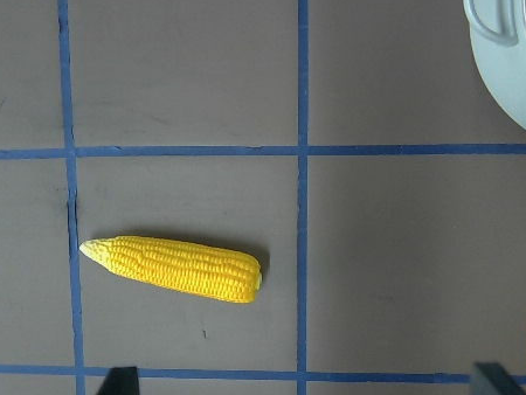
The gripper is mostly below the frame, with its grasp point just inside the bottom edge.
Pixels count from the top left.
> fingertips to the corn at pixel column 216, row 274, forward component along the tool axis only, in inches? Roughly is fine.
About 14in
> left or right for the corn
Left
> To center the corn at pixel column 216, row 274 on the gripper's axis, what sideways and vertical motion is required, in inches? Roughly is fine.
Left 2in, down 3in
